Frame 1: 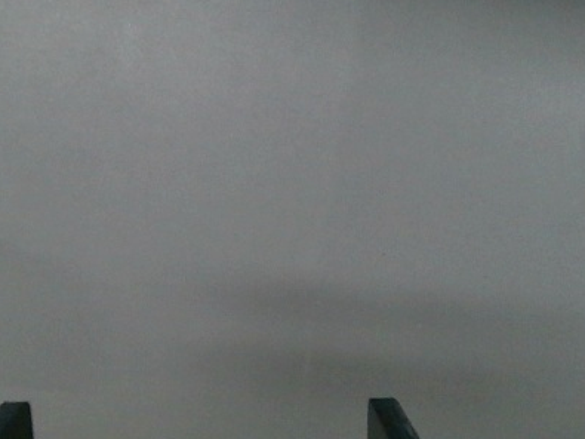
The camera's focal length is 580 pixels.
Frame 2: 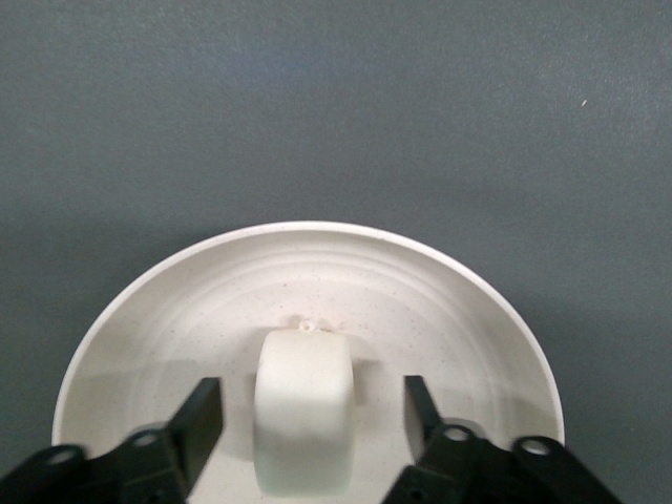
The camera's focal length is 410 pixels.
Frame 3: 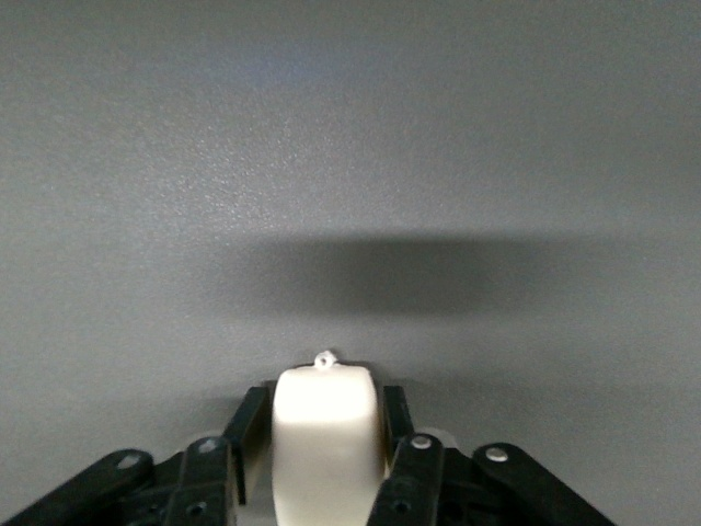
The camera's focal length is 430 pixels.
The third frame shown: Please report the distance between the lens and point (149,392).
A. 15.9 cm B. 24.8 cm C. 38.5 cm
A
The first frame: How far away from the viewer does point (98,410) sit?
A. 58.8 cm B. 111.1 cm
A
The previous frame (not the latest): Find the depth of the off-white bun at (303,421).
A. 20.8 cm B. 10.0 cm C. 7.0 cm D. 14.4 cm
D
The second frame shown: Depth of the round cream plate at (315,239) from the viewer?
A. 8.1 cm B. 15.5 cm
B
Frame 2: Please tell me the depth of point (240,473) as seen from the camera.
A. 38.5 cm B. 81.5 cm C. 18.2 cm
C
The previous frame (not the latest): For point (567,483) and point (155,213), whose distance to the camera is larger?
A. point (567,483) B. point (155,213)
B
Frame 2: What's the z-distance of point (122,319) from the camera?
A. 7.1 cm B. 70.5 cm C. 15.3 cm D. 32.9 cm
C
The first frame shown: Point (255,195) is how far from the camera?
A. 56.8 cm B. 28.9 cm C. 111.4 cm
A
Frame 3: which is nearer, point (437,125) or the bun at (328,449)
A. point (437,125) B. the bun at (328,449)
B
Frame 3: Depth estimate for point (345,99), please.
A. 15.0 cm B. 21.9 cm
A
